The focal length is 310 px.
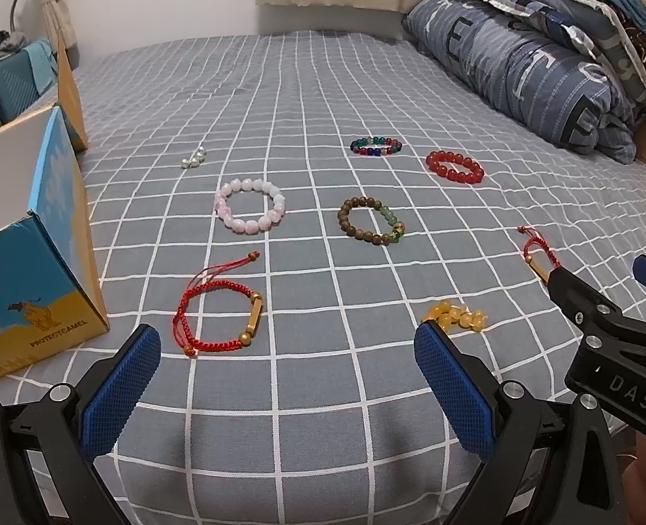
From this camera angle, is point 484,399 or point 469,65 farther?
point 469,65

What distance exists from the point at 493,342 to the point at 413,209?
160 mm

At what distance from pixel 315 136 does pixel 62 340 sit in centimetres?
39.9

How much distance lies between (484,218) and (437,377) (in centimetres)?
27.0

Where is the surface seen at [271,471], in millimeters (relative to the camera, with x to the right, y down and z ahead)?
(-24, 113, 140)

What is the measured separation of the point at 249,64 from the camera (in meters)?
0.783

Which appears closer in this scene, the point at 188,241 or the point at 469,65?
the point at 188,241

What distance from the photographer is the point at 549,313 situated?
0.221 metres

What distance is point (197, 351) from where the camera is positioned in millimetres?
183

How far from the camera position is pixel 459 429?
76mm

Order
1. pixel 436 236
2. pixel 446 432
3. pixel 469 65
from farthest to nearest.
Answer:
pixel 469 65, pixel 436 236, pixel 446 432

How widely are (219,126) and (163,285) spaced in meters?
0.328

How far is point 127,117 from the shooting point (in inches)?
19.80

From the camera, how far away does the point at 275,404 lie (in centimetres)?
16.5

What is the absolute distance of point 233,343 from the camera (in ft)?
0.616

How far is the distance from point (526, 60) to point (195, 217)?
757 mm

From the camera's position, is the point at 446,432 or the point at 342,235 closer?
the point at 446,432

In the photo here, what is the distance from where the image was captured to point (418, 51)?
95.9cm

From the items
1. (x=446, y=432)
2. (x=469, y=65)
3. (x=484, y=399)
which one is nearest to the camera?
(x=484, y=399)

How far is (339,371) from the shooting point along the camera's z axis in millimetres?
183

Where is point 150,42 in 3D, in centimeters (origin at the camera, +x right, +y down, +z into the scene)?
(-68.5, -90.0, 89.8)

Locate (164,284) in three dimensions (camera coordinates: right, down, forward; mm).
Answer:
(-123, 19, 223)

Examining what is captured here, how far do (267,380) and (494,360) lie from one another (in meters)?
0.155
